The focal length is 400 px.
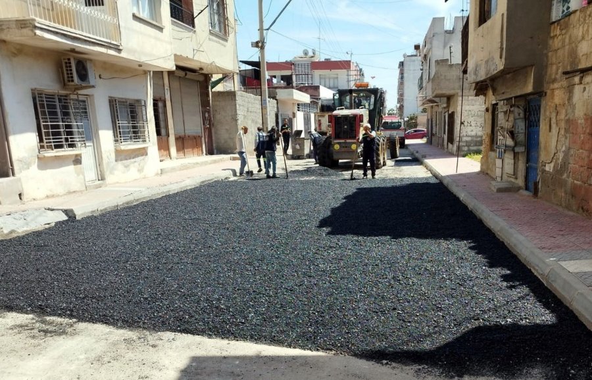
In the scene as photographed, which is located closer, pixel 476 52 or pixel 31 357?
pixel 31 357

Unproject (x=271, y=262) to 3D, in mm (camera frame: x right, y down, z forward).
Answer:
(-304, 896, 4879)

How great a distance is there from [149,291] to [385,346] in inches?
97.3

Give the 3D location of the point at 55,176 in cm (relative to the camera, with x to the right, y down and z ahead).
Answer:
(-556, -31, 916)

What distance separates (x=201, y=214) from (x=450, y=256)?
15.5 feet

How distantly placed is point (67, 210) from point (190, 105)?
446 inches

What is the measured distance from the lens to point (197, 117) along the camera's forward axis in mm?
18516

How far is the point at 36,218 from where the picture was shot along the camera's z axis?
709cm

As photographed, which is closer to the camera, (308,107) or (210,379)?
(210,379)

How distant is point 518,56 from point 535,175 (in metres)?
2.46

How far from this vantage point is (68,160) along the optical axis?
9.51 m

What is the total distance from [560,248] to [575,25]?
13.6 ft

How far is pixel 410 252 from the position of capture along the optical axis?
16.7 feet

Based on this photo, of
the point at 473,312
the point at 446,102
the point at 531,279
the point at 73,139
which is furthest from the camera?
the point at 446,102

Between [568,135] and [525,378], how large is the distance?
565cm

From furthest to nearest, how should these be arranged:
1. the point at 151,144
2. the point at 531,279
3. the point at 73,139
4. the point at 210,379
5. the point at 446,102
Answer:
1. the point at 446,102
2. the point at 151,144
3. the point at 73,139
4. the point at 531,279
5. the point at 210,379

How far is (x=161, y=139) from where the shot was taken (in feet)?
52.2

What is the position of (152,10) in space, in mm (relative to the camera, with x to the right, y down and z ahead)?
(-4500, -5612, 12398)

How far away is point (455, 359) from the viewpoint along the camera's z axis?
2.85 meters

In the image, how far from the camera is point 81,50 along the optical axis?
925 cm

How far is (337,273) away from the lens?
442 centimetres

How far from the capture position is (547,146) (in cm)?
751
